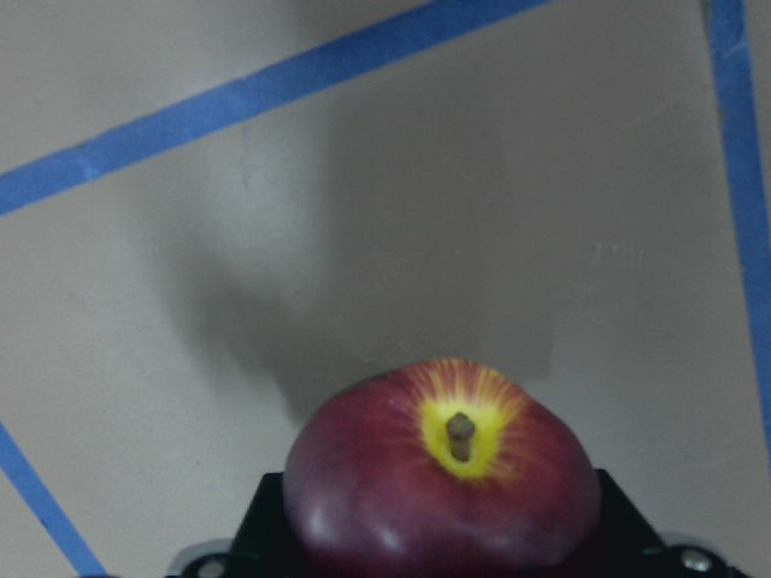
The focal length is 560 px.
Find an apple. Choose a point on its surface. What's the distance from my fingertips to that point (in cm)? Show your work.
Where the fingertips would meet: pixel (432, 491), depth ≈ 16.0 cm
Apple: pixel (431, 470), depth ≈ 12.3 cm
Forward = object depth - fingertip depth = 12.3 - 16.0 = -3.7 cm
Right of the fingertips ≈ -0.3 cm
Down from the fingertips ≈ -1.8 cm
Total distance = √(forward² + right² + down²) = √((-3.7)² + (-0.3)² + (-1.8)²) = 4.1 cm
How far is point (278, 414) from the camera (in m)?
0.177
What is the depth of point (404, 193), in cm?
15.5
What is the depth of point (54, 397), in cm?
17.1
